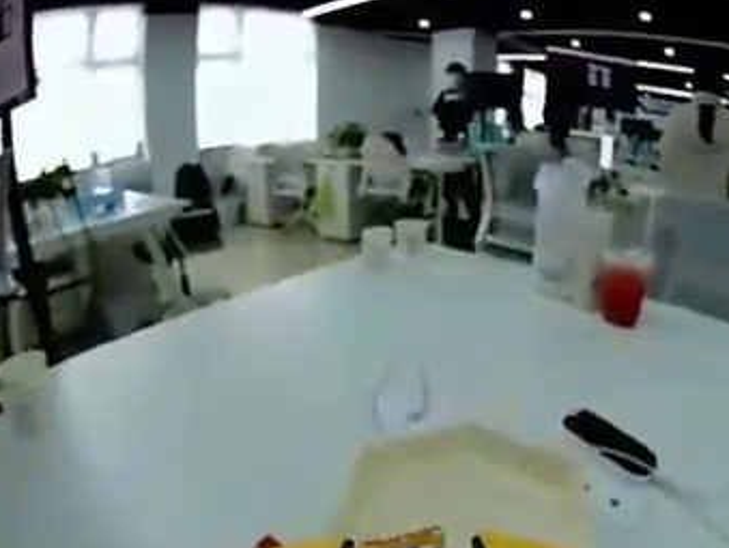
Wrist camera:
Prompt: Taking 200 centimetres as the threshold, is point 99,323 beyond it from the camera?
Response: Yep

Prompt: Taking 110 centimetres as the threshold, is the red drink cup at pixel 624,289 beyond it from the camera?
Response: Nope

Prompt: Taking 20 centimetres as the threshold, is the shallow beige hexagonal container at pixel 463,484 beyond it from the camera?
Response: Yep

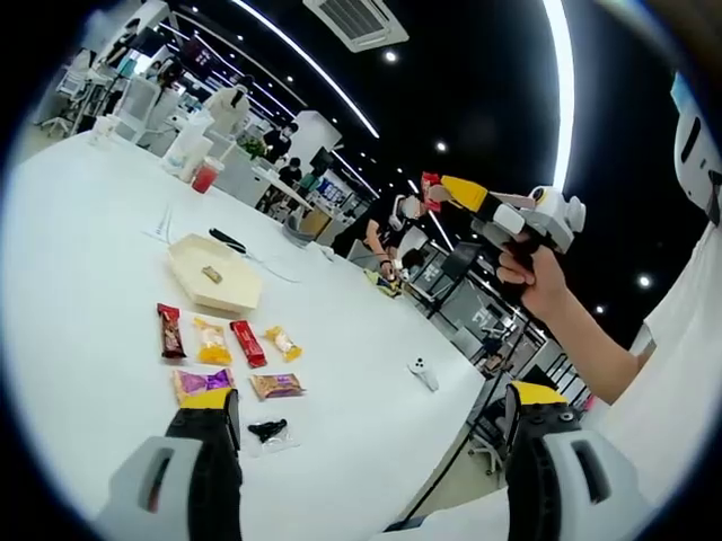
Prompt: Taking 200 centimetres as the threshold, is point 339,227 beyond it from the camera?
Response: Yep

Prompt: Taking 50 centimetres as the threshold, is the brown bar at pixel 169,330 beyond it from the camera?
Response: Nope

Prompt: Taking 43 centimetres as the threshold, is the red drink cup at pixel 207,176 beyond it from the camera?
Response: Yep

